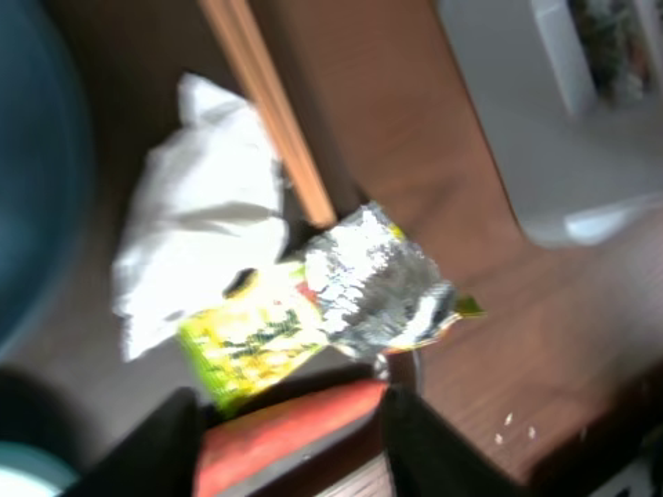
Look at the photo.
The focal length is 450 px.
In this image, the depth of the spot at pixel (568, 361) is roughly 0.312 meters.
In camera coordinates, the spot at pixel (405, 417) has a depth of 0.078 meters.
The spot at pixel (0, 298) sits 0.183 meters from the camera.
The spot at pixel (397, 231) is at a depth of 0.256 meters.
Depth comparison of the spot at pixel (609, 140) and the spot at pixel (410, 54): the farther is the spot at pixel (410, 54).
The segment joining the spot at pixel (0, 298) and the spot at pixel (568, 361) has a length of 0.332 meters.
